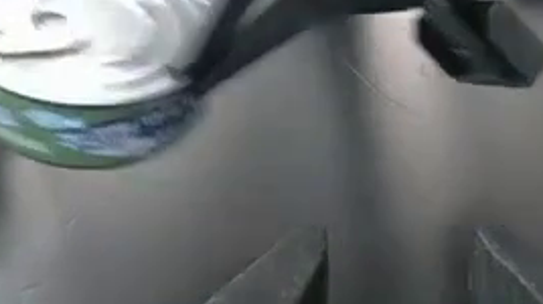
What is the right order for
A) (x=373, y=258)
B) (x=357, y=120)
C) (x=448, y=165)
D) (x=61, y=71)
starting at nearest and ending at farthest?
(x=61, y=71) < (x=373, y=258) < (x=448, y=165) < (x=357, y=120)

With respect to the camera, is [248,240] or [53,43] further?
[248,240]

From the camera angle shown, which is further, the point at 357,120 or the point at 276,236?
the point at 357,120

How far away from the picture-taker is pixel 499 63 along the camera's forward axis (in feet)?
0.739

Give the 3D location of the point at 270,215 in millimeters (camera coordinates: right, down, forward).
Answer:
(0, 28, 291)

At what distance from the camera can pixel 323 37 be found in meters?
0.409

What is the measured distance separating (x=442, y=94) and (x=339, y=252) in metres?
0.118

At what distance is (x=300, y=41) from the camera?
41.0cm

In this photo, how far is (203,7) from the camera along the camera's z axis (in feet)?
0.726

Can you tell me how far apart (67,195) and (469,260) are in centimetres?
19.6

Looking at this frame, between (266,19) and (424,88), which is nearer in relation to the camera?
(266,19)

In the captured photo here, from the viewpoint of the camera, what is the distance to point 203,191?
31.4cm

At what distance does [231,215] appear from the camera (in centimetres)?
29.6

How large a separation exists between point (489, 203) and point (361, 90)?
112 millimetres

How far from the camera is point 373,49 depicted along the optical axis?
38.5 cm

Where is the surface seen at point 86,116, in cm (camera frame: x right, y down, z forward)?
(-5.4, -1.1, 20.3)

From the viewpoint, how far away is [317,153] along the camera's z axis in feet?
1.044

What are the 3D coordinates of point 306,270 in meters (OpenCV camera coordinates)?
(0.005, 0.015, 0.085)

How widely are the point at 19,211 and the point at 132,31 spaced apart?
0.151 m

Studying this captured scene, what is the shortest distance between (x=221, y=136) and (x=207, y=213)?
0.058 metres

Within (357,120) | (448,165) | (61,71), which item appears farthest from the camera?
(357,120)

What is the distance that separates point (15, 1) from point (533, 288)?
200mm

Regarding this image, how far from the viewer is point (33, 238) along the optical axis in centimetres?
31.3
